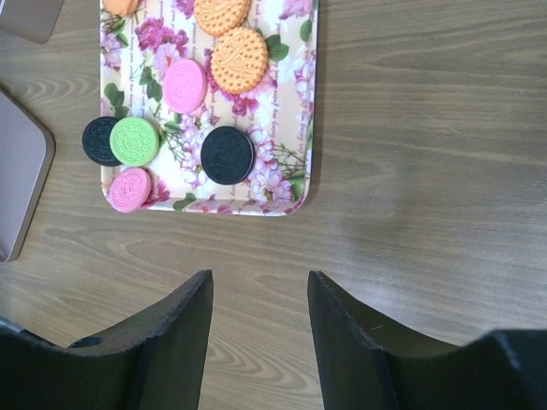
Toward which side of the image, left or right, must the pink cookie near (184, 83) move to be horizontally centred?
Right
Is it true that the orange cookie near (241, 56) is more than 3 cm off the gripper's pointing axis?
No
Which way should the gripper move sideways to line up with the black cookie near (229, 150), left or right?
Left
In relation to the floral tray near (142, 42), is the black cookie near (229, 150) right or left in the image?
Right
